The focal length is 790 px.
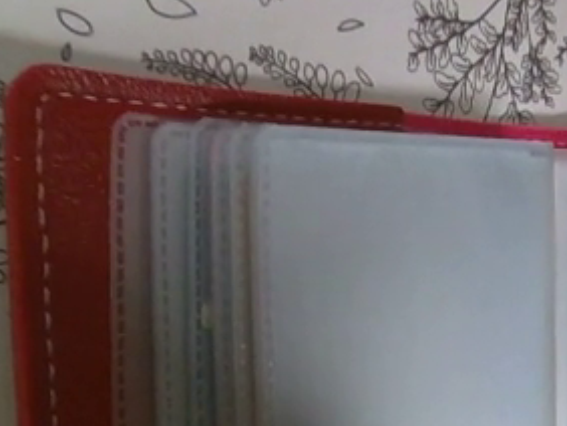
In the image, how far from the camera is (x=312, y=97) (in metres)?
0.12

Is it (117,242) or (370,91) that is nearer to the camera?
(117,242)

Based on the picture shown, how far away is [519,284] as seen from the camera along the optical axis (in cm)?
12.1

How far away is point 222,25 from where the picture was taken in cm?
11.4

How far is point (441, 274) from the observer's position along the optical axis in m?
0.11

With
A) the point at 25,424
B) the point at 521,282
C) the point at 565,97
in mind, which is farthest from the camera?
the point at 565,97

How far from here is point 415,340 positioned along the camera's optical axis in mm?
109

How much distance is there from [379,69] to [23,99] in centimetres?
5.7

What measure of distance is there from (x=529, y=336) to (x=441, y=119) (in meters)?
0.04

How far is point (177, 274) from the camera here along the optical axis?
0.10 meters

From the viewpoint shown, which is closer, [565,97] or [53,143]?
[53,143]

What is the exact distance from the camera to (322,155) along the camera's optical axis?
10.3 centimetres

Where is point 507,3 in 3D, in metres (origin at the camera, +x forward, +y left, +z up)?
(0.142, -0.040, 0.038)

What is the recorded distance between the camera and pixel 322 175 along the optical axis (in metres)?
0.10

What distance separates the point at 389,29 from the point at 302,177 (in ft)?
0.13

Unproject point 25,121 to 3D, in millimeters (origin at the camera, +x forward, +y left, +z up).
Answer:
(93, 29, 10)

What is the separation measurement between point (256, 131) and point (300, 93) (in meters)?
0.02

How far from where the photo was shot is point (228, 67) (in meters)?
0.12

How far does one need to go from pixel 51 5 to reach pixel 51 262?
0.108 ft

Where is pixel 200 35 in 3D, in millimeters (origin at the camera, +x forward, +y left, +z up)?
(113, 11, 24)

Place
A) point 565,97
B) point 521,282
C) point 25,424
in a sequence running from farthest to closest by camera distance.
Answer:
point 565,97 > point 521,282 > point 25,424

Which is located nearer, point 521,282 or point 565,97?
point 521,282
